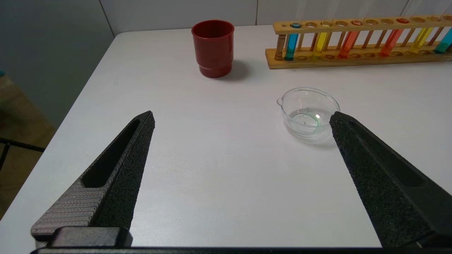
Which way should a virtual pan shift the view, right or left, so that the wooden rack near (364, 55) drifts toward the centre? -> Right
Is the list [the dark-red opaque cup, the blue-pigment test tube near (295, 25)] already sorted by image x from smallest to largest, with x growing rightward? -> Yes
If you reflected this image in a mirror held along its side edge, would the reflection show the dark-red opaque cup to the left or right of the blue-pigment test tube? -> Right
